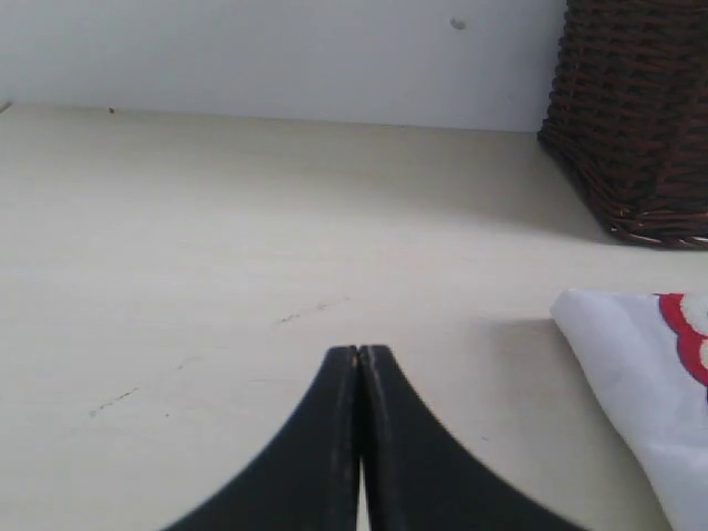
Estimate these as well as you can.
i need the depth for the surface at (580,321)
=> 35.0 cm
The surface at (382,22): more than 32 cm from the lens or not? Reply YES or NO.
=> YES
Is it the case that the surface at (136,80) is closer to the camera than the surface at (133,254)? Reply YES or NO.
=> NO
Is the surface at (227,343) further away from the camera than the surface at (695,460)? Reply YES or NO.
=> YES
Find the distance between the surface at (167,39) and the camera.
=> 63.8 cm
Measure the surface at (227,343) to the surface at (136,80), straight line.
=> 43.8 cm
